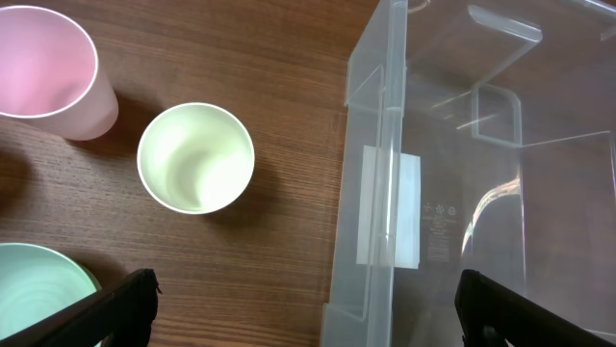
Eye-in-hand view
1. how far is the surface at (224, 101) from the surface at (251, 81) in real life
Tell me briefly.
About 3.6 centimeters.
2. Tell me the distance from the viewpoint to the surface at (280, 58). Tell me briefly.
Around 33.7 centimeters.
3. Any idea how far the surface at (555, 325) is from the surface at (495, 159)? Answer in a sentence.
It's about 36.9 centimeters.
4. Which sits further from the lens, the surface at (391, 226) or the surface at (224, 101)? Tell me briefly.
The surface at (224, 101), I'd say.
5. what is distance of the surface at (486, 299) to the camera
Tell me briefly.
About 8.0 centimeters.
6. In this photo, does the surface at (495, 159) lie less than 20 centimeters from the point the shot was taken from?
no
